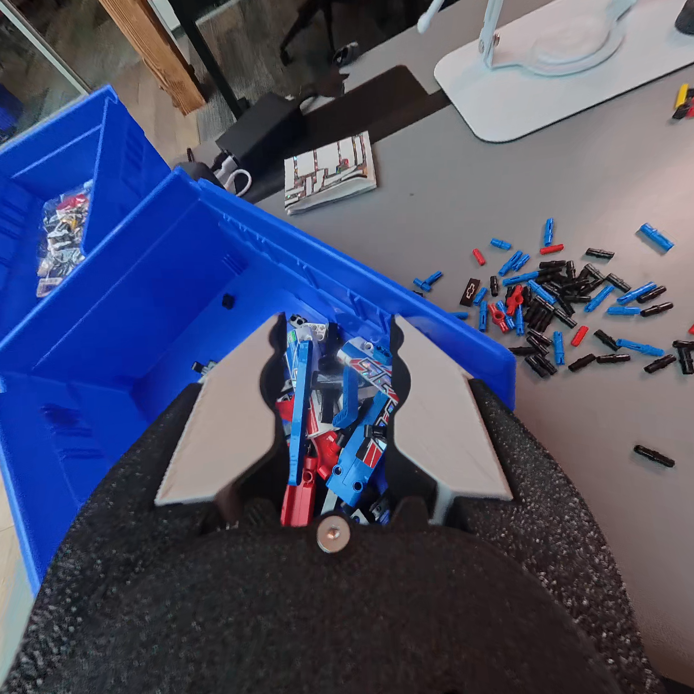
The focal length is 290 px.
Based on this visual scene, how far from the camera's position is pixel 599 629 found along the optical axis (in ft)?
0.14

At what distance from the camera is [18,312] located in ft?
1.15

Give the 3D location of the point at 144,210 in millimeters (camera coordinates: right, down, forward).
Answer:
(-161, -108, 231)

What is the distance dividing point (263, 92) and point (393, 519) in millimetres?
2446

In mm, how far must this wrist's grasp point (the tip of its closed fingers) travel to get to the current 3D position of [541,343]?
146

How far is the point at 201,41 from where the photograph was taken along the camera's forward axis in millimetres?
1363

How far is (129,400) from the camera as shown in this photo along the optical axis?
0.29 m

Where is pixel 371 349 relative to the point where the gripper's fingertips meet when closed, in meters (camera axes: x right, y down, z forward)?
(0.018, 0.016, 0.060)

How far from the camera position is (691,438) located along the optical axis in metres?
0.17

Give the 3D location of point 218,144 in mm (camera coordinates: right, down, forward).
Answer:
(-166, -261, 376)

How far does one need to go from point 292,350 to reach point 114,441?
15.8 centimetres

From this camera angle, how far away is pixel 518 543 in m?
0.05

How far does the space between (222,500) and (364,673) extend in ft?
0.12

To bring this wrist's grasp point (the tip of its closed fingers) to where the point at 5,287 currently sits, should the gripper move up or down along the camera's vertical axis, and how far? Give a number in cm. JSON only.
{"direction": "up", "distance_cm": 5.6}

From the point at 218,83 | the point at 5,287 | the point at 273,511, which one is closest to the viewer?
the point at 273,511

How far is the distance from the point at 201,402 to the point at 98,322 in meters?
0.24

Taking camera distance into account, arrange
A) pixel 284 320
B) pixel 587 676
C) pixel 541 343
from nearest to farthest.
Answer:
pixel 587 676 < pixel 284 320 < pixel 541 343

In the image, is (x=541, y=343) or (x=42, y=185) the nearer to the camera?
(x=541, y=343)

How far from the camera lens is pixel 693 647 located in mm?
138

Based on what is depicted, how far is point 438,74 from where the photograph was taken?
33.4 cm

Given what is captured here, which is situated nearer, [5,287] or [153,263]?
[153,263]

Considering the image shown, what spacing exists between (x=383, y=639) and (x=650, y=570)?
0.666 feet

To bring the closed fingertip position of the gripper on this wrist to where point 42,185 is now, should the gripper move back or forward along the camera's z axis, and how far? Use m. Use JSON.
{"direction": "forward", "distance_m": 0.260}

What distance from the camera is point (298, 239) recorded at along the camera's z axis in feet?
0.55

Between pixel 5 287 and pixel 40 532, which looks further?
pixel 5 287

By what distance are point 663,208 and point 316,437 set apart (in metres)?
0.31

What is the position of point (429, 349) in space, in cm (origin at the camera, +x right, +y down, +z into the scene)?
(3.0, 0.1, 10.8)
